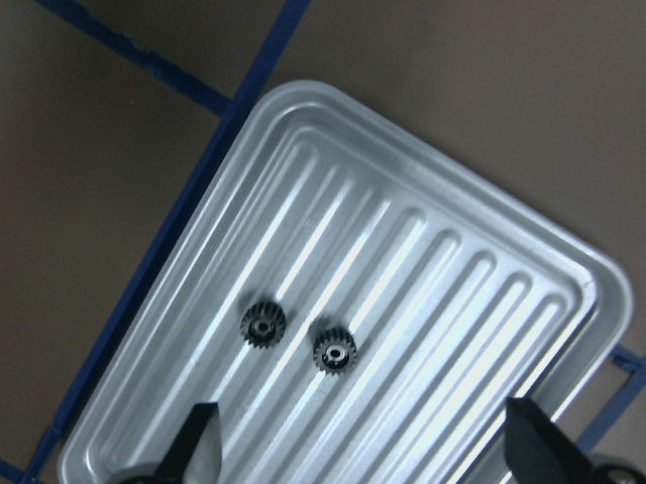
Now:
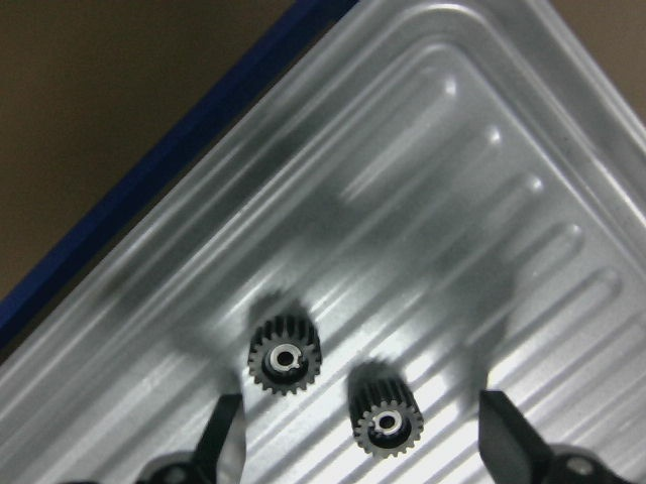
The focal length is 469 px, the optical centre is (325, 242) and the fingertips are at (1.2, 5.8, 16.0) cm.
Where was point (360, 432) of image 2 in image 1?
[317, 357]
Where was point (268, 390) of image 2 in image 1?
[257, 346]
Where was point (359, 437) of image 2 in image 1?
[316, 361]
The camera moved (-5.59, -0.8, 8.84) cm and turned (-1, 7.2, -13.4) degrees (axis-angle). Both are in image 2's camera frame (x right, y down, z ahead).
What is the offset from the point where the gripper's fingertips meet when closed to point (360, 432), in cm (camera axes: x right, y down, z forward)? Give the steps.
Match in image 1: (317, 357)
Lens distortion: small
Corrected for the turn = (317, 357) rotated by (1, -7.2, 13.4) degrees = (232, 338)
Disparity in x = 232 - 360 = -128 px
Pixels from centre = 232 - 325 = -93 px
Depth = (focal length × move right - pixels from centre × move ahead) / disparity = (469 × (-5.59) - (-93) × 8.84) / (-128) = (-2621.71 - (-822.12)) / (-128) = -1799.59 / (-128) = 14.1 cm
Right of the camera = (x - centre x) × depth / focal length = (360 - 325) × 14.1 / 469 = 1.1 cm
Down from the camera = (y - centre y) × depth / focal length = (432 - 242) × 14.1 / 469 = 5.7 cm
Offset = (right, down, depth) - fingertips = (1.1, 5.7, 14.1) - (1.2, 5.8, 16.0) = (-0.1, -0.1, -1.9) cm
Is that point where the fingertips would close? yes
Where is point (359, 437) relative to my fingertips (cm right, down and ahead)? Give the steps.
Match in image 1: (316, 361)
Lens distortion: small
Corrected for the turn = (316, 361) rotated by (1, -7.2, 13.4) degrees = (230, 342)
Disparity in x = 230 - 359 = -129 px
Pixels from centre = 230 - 325 = -95 px
Depth = (focal length × move right - pixels from centre × move ahead) / disparity = (469 × (-5.59) - (-95) × 8.84) / (-129) = (-2621.71 - (-839.8)) / (-129) = -1781.91 / (-129) = 13.8 cm
Right of the camera = (x - centre x) × depth / focal length = (359 - 325) × 13.8 / 469 = 1.0 cm
Down from the camera = (y - centre y) × depth / focal length = (437 - 242) × 13.8 / 469 = 5.7 cm
Offset = (right, down, depth) - fingertips = (1.0, 5.7, 13.8) - (1.2, 5.8, 16.0) = (-0.2, -0.1, -2.2) cm
Is that point where the fingertips would close? yes
